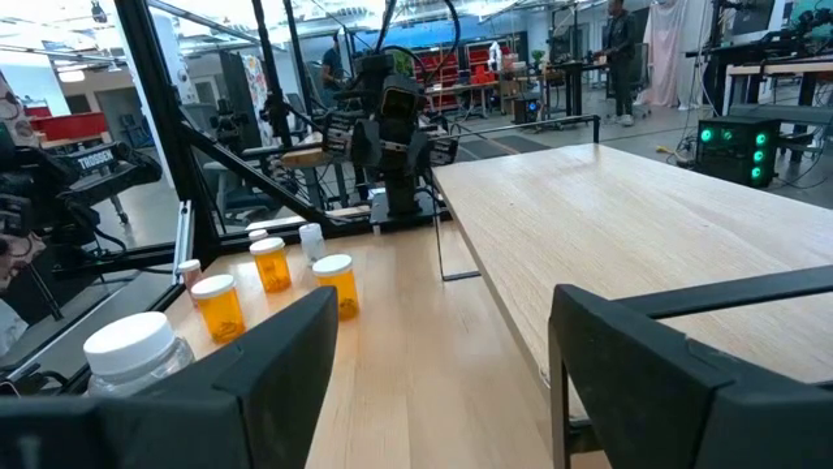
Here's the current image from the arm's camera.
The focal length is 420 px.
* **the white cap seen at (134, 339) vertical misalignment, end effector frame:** Down: 0.10 m.
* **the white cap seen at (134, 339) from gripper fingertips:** 0.26 m.
